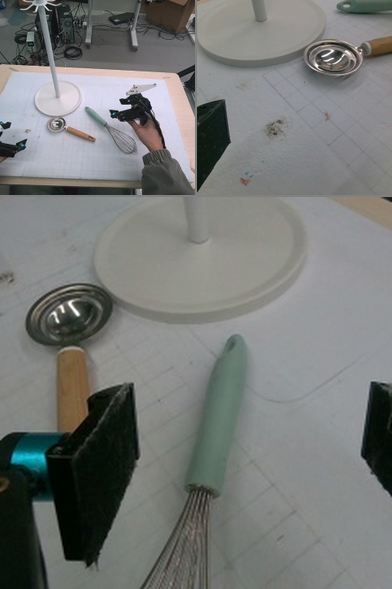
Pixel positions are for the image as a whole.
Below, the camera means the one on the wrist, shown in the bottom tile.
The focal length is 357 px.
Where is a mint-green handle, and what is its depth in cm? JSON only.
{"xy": [219, 419], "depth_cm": 22.0}
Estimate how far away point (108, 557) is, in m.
0.200
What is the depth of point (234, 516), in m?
0.207
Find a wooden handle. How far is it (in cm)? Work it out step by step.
Pixel: (72, 387)
Opposite edges: (56, 389), (90, 389)
Size in the image = 90 - 56 = 34 px
True size ~ 2.3 cm
Depth = focal length * true size / size in the image = 357 * 2.3 / 34 = 24.1 cm
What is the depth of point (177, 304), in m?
0.297
